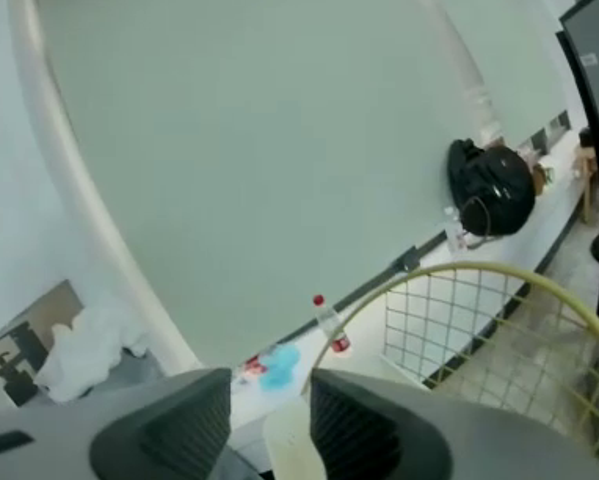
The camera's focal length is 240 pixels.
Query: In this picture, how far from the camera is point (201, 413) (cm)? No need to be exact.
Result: 7 cm.
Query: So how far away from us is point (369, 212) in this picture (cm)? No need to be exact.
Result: 86 cm.
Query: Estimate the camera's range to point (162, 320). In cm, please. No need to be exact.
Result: 59 cm.
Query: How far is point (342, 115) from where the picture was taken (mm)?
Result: 813 mm.
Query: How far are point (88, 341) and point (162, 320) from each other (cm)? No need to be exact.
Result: 29 cm.
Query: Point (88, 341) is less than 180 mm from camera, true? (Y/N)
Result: N.
